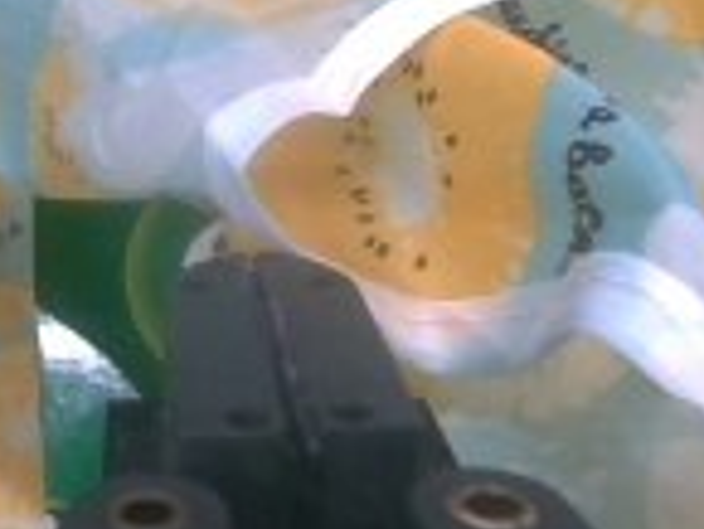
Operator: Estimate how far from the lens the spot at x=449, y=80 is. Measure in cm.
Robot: 16.6 cm
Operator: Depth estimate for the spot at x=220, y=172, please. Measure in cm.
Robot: 14.4 cm
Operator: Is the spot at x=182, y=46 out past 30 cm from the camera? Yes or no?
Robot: no
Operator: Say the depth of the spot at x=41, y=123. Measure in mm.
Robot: 160 mm
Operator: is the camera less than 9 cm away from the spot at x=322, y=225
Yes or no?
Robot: no
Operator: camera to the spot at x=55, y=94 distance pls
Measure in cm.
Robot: 16.0 cm
